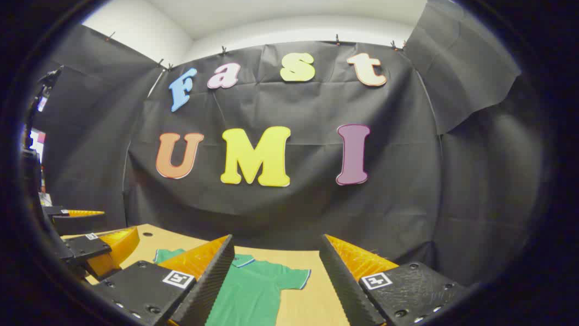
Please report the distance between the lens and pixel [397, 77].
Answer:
~74.2 cm.
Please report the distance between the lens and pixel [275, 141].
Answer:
~80.6 cm.
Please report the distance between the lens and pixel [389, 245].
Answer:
~63.8 cm.
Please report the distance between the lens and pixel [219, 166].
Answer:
~81.5 cm.
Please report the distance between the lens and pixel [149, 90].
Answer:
~92.3 cm.
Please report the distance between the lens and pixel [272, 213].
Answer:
~76.5 cm.
